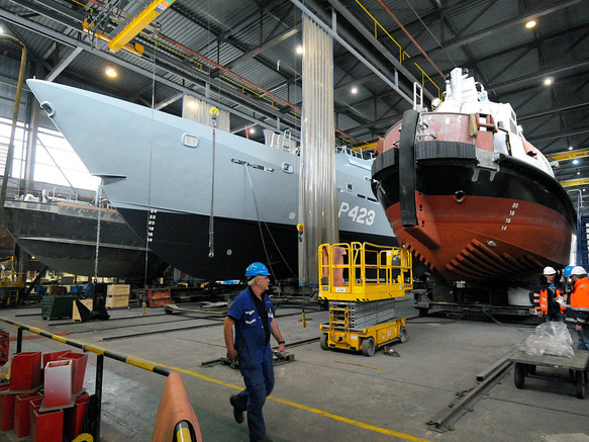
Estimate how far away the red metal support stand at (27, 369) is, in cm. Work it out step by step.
Opposite edges: (25, 351), (25, 391)
True span ≈ 32.1 cm
Apparent span = 391 − 351 = 40 px
Focal length ≈ 350 px
Distance from the camera = focal length × true span ÷ apparent span = 350 × 32.1 ÷ 40 = 280.9 cm
